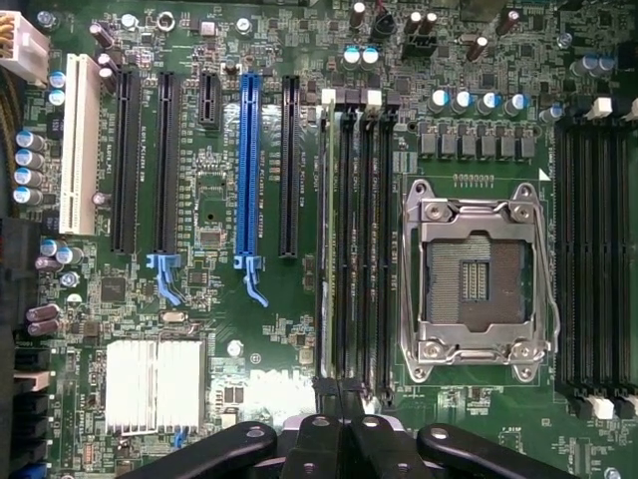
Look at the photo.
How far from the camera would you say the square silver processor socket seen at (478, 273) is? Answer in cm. about 20.2 centimetres
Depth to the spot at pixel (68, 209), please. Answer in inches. about 7.2 inches
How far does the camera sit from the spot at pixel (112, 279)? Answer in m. about 0.197 metres
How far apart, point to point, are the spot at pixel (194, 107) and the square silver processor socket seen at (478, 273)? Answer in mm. about 170 millimetres
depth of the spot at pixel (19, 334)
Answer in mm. about 193 millimetres
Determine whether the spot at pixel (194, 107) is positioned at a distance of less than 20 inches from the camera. yes
